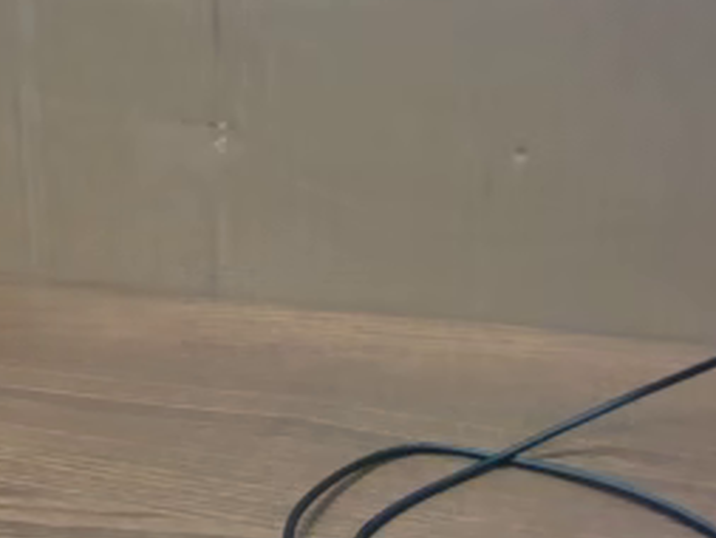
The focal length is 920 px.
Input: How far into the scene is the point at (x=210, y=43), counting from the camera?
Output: 60.6 cm
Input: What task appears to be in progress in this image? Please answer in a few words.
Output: Unclear; possibly handling a cable.
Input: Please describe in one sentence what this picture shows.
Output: A dark cable loops and crosses over itself on a wood-grain surface, in front of a plain grey-brown upright panel with a couple of small marks on it.
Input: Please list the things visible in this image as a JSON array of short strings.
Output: ["dark blue cable", "wood-grain surface", "grey-brown wall or panel"]
